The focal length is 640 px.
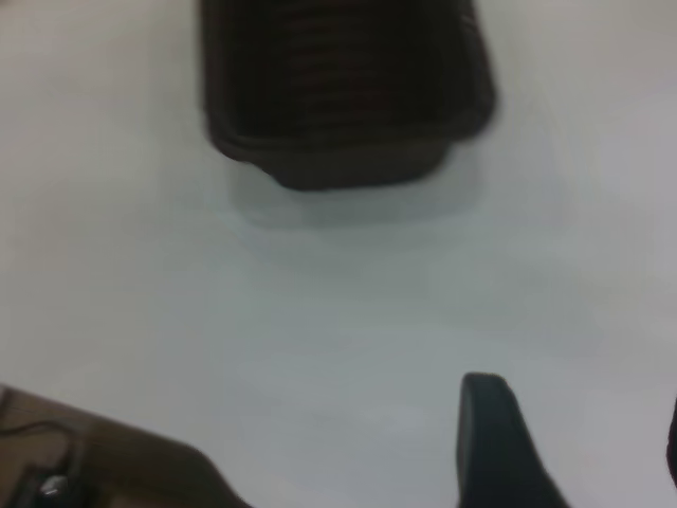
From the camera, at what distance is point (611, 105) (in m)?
0.549

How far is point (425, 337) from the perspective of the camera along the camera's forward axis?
0.464 m

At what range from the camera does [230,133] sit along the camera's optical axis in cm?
40.7

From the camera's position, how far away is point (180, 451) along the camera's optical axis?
0.434 m

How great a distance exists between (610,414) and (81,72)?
0.507m

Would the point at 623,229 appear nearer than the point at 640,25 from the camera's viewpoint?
Yes

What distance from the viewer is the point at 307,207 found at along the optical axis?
51.1cm

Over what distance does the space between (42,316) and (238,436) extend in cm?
17.3

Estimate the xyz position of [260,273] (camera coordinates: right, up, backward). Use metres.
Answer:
(-0.055, -0.011, -0.488)

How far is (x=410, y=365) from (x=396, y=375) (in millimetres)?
13

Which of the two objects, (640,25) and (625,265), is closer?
(625,265)

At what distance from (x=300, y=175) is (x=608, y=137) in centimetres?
26.4

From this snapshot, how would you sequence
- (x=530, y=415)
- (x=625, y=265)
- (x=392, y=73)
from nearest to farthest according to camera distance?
(x=530, y=415)
(x=625, y=265)
(x=392, y=73)

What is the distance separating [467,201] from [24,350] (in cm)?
34.9

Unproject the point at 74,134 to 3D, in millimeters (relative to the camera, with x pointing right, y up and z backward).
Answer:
(-216, 105, -544)

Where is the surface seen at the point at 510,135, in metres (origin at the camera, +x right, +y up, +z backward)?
(0.148, 0.103, -0.538)

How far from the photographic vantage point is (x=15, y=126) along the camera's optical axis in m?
0.549

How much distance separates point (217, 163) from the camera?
1.737 feet

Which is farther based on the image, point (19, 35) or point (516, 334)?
point (19, 35)

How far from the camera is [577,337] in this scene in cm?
46.1

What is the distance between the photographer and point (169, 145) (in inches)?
21.18

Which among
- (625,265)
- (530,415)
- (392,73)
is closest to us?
(530,415)

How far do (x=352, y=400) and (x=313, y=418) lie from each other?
0.097 feet
